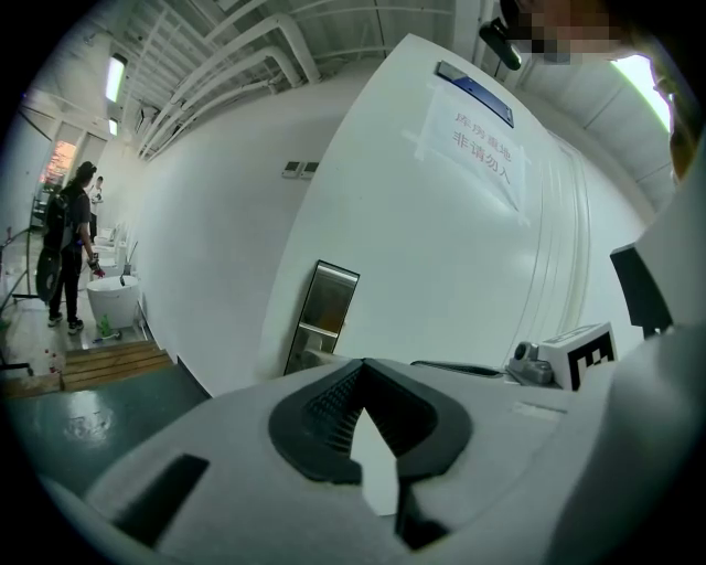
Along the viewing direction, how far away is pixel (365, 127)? The distance from the camera to pixel (365, 127) comes out to 236 millimeters.
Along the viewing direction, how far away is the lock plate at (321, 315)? The distance from the camera to the lock plate at (321, 315) comes out to 248 millimeters.
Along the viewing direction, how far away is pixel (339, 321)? The distance from the camera to pixel (339, 321) comes out to 253 millimeters.
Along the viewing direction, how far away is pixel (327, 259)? The distance from the camera to pixel (327, 259) comes out to 250 millimeters.
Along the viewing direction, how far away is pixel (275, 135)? The distance from the camera to pixel (275, 135) comes out to 702 millimeters.
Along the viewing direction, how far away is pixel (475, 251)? The distance from the camera to pixel (475, 251) comes out to 284 millimeters.
